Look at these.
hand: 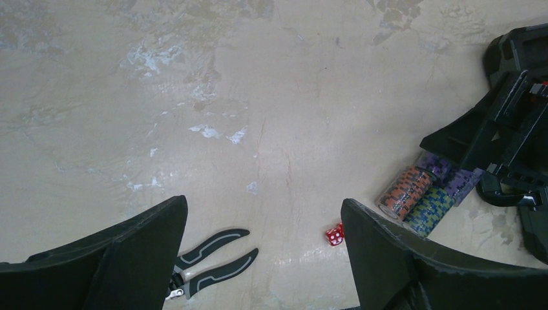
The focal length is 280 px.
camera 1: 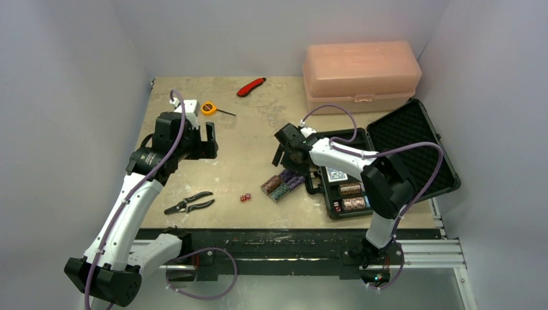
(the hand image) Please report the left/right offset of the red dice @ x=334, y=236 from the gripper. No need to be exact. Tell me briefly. 8 centimeters right, more or less.
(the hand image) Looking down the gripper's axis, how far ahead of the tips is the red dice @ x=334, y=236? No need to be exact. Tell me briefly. About 9 centimeters, forward only.
